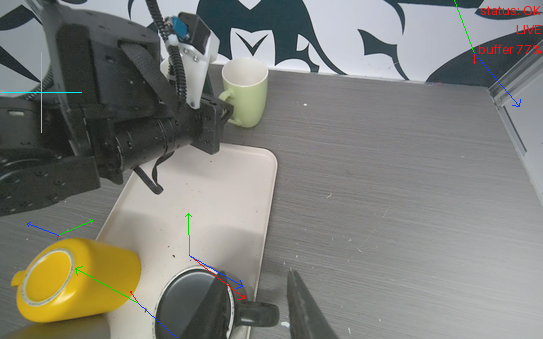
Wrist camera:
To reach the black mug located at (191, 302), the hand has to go left.
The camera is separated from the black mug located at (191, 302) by 19 centimeters.
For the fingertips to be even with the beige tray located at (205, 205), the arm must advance 21 centimeters.
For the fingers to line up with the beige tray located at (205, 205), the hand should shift 9 centimeters to the left.
